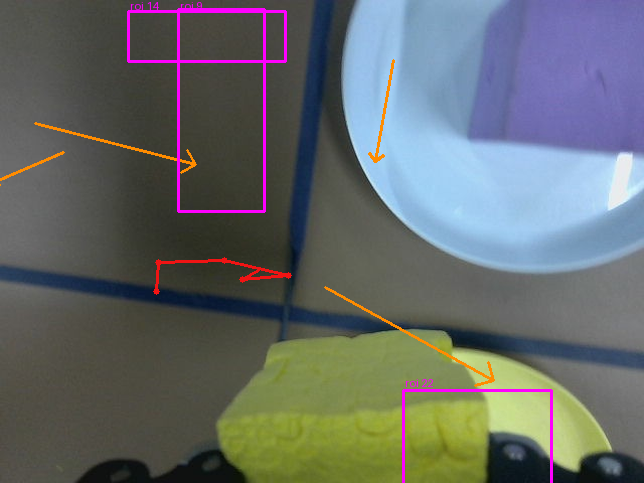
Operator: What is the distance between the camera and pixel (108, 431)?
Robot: 11.3 inches
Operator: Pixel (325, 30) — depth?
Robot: 9.3 inches
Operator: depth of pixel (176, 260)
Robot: 10.4 inches
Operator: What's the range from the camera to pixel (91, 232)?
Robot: 10.4 inches
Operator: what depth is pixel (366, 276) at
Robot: 10.2 inches
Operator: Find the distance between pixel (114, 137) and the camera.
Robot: 10.0 inches
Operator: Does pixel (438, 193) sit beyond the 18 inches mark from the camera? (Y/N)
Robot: N
